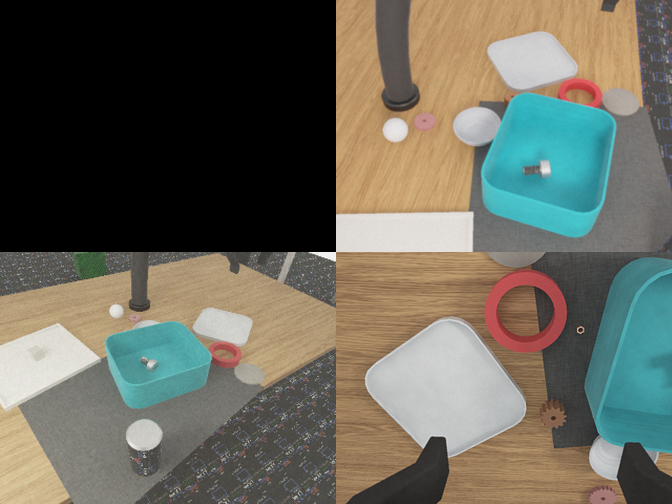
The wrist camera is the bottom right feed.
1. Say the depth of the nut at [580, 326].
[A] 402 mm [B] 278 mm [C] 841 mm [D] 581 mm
[A]
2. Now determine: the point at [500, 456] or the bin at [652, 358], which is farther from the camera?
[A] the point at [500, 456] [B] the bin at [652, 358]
[A]
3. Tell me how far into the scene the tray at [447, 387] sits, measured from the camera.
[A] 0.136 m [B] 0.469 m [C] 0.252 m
[B]
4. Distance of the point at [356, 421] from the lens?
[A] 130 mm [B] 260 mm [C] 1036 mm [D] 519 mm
[D]
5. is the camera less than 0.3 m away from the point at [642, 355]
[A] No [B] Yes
[A]
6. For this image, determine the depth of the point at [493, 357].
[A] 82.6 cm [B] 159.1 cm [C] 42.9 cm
[C]
